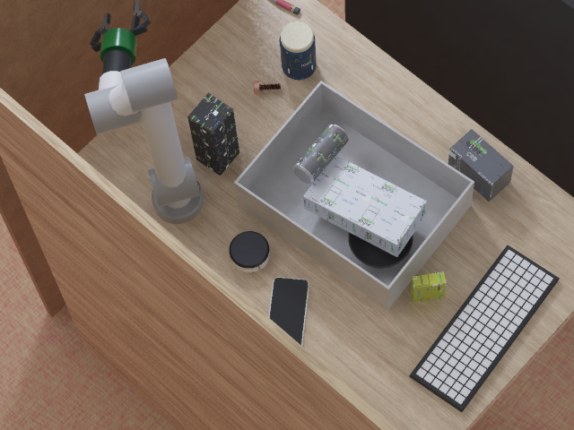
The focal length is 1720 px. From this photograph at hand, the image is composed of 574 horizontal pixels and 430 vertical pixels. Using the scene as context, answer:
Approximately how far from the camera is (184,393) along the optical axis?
157.45 inches

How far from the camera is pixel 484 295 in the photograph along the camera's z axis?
3.575m

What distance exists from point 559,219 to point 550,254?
84 mm

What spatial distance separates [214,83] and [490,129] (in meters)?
0.872

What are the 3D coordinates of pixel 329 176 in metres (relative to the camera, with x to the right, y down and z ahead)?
(0.090, -0.082, 3.617)

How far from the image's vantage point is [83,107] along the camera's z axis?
395.6 cm

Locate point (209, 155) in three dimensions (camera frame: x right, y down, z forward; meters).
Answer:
(-0.165, -0.127, 3.663)

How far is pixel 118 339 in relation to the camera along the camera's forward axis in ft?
13.494

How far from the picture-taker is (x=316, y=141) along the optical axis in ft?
11.846

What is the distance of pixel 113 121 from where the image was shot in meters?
3.362

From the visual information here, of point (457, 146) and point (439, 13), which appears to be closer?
point (457, 146)

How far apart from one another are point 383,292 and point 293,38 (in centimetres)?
60.1

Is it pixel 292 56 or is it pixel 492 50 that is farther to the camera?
pixel 492 50

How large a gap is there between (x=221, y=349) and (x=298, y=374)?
1.151 feet

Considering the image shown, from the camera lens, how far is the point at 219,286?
2.985 metres

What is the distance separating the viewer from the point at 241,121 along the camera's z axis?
377.8 centimetres

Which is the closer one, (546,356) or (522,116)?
(522,116)
